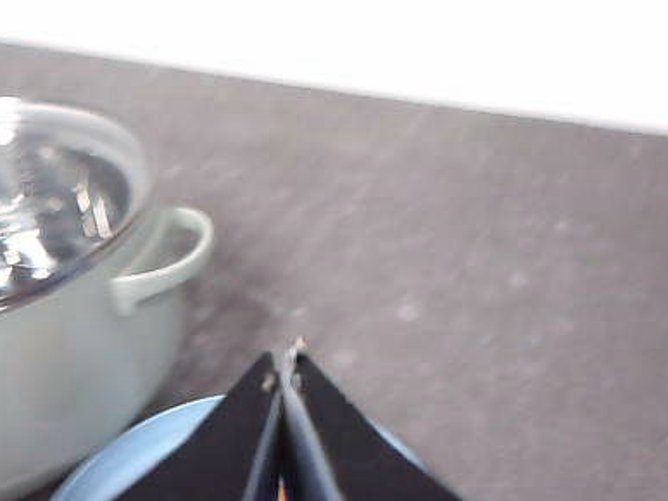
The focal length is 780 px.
Question: How far would I have to move to get from point (123,168) to point (76,399) in a straight line? In centimeters, please. Round it. Return JSON.
Answer: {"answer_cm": 13}

Question: Estimate the camera's range to point (76,399). In centimeters, please. Round it. Return JSON.
Answer: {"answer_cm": 39}

Question: Give me the range from the camera to point (530,356). In centimeters, please. Round it. Return JSON.
Answer: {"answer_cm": 51}

